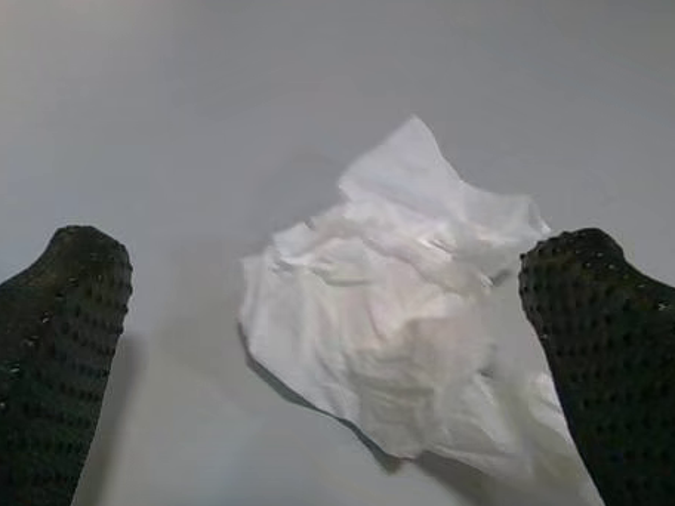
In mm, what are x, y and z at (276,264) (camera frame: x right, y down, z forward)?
(-14, 2, 132)

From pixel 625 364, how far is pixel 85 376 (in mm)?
69

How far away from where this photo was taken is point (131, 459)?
0.108 meters

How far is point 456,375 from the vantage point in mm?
112

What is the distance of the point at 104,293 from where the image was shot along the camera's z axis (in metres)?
0.085

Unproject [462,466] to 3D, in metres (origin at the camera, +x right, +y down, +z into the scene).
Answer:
(0.024, 0.040, 0.119)

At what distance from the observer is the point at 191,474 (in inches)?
4.24

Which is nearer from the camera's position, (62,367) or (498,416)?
(62,367)

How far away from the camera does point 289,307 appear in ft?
0.414

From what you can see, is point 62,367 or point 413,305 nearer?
point 62,367

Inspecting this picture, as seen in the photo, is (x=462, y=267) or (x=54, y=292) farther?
(x=462, y=267)

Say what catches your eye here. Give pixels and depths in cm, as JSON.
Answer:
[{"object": "crumpled white tissue", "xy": [400, 305], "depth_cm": 12.2}]

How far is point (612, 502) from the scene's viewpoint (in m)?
0.083

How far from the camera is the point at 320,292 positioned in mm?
126

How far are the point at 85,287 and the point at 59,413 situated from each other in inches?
0.64

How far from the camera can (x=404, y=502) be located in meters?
0.112

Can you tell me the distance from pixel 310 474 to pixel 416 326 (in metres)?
0.034
